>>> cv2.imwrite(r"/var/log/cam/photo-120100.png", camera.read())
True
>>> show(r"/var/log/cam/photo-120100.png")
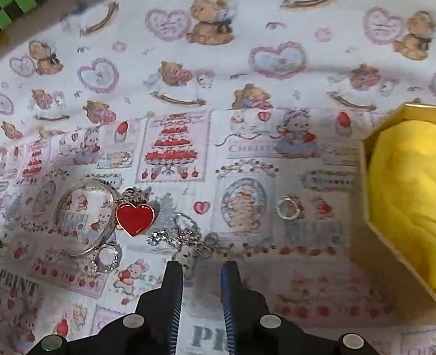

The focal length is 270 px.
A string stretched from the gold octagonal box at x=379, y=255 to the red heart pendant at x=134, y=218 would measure 14.9 centimeters.
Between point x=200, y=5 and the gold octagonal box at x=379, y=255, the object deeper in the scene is point x=200, y=5.
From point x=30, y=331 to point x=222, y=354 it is 13.9 centimeters.
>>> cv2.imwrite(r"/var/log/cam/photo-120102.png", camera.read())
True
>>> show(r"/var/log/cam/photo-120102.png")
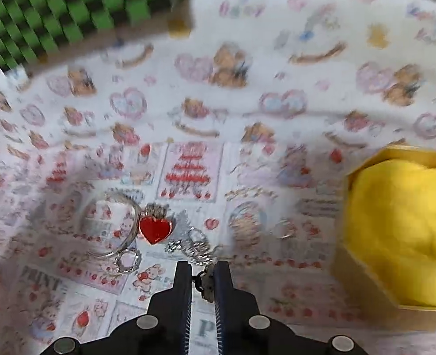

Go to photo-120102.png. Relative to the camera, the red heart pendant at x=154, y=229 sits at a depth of 20.7 centimeters.
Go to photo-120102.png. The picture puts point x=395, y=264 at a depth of 11.5 centimeters.
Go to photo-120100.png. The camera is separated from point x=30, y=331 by 13.5 centimeters.
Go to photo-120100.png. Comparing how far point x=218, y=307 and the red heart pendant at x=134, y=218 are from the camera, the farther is the red heart pendant at x=134, y=218.
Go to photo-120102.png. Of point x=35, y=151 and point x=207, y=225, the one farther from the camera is point x=35, y=151.
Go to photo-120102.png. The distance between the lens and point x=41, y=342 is 15.1 centimeters.
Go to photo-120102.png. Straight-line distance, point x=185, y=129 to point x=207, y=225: 9.3 centimeters.
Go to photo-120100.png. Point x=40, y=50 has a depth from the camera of 16.1 centimeters.
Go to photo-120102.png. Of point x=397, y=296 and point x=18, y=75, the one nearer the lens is point x=397, y=296.
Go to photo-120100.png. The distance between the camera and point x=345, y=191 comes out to 15.6 centimeters.
